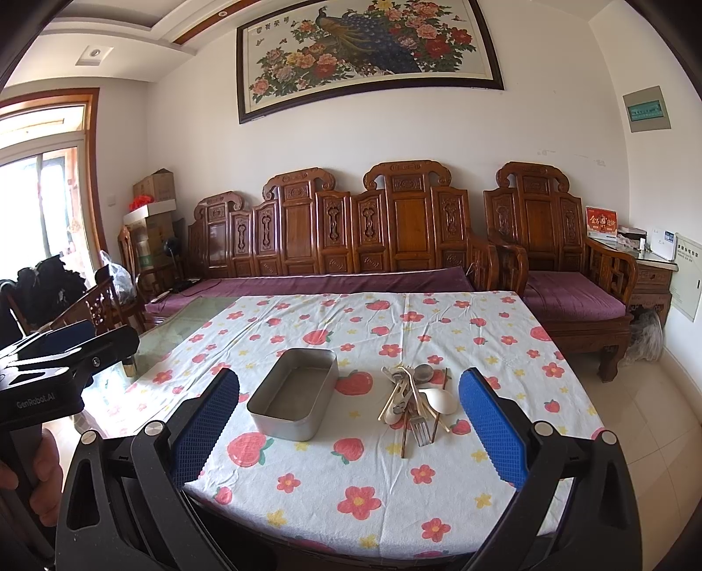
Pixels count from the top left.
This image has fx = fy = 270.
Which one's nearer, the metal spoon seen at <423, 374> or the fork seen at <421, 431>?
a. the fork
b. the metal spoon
a. the fork
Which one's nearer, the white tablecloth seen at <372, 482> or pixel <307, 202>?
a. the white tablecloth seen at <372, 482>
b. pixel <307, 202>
a. the white tablecloth seen at <372, 482>
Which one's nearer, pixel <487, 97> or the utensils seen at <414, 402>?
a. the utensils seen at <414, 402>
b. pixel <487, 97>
a. the utensils seen at <414, 402>
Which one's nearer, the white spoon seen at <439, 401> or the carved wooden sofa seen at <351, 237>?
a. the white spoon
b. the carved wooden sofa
a. the white spoon
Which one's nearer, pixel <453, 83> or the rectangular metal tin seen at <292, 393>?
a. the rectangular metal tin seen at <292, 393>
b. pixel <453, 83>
a. the rectangular metal tin seen at <292, 393>
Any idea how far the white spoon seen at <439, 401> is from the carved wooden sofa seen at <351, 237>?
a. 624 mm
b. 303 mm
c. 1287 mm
c. 1287 mm
